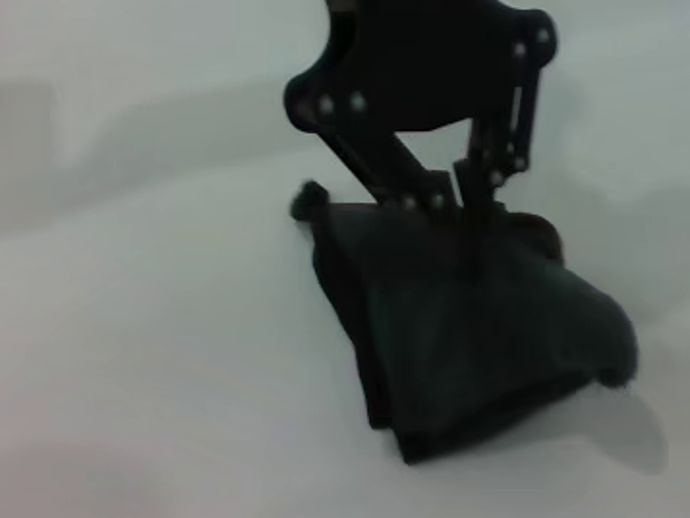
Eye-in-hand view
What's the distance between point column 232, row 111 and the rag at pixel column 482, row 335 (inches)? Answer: 8.1 inches
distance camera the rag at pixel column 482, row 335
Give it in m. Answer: 0.379 meters
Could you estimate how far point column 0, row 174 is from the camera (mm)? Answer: 507 millimeters
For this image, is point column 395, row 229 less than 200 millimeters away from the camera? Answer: no
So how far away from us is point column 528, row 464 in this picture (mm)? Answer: 375 millimeters
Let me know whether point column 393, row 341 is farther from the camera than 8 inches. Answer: yes
